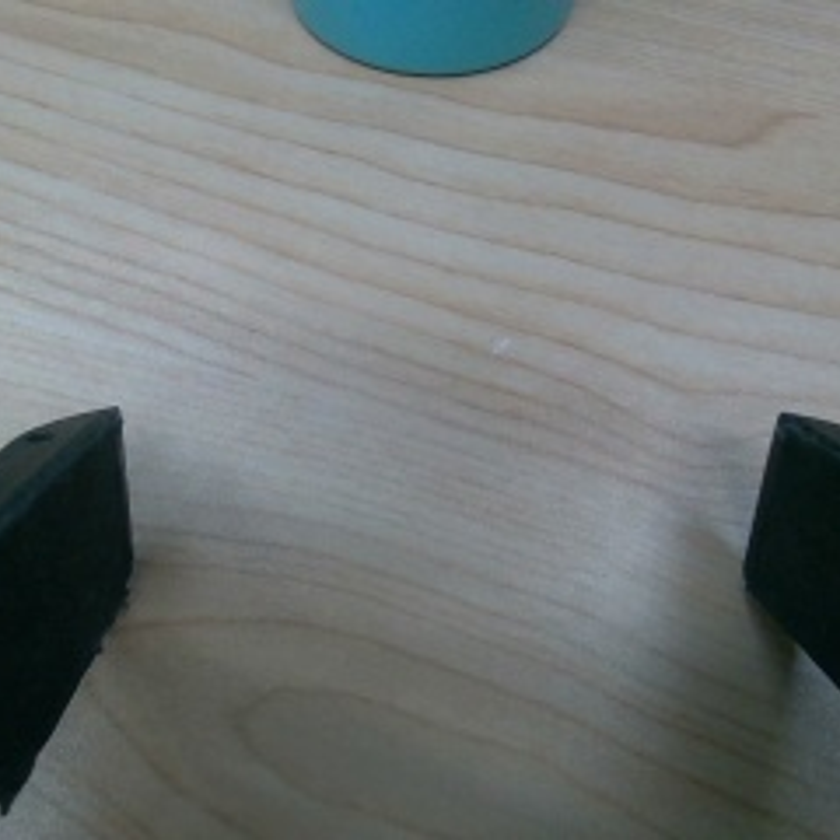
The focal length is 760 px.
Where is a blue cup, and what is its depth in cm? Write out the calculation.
Position in the image: (407, 36)
Edge pixels: (316, 38), (551, 38)
Span in pixels = 551 − 316 = 235 px
Actual span ≈ 4.4 cm
Depth = focal length × actual span / span in pixels = 760 × 4.4 / 235 = 14.2 cm
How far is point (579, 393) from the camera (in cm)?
11.1
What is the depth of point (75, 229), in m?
0.127
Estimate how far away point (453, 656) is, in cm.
9.4
